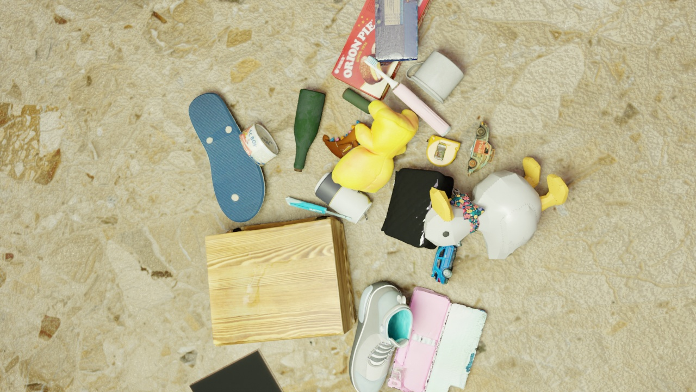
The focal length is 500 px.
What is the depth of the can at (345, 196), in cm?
105.5
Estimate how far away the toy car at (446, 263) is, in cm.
102.9
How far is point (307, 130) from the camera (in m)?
1.035
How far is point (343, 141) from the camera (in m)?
1.022
